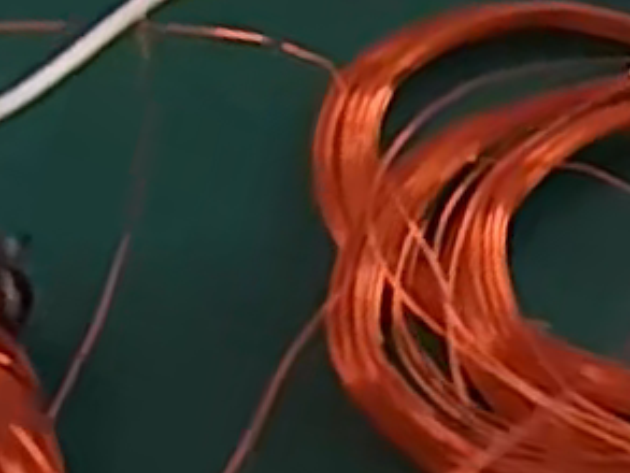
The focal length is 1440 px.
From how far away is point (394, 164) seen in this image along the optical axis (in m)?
0.357

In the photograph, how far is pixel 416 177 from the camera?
1.159 ft

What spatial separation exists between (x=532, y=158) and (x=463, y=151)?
0.018 metres

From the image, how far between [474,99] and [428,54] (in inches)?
0.81

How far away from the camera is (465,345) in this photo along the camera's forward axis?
32.7cm

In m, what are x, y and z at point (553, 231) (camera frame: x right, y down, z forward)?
(0.059, -0.001, 0.354)

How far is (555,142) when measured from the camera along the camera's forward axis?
35.2 centimetres

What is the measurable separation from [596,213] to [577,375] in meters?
0.048

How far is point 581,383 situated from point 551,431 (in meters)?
0.014

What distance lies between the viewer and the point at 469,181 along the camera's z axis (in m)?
0.352

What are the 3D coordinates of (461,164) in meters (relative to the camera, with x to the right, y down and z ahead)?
(0.036, -0.018, 0.356)

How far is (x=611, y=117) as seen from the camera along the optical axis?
0.355 meters

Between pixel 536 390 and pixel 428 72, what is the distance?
9.9 centimetres

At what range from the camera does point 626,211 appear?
1.151ft

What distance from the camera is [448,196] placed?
0.350 metres

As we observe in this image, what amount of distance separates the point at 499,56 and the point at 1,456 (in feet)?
0.578

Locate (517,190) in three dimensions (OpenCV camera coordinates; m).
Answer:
(0.049, -0.011, 0.346)

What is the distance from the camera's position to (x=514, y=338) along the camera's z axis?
0.328 meters
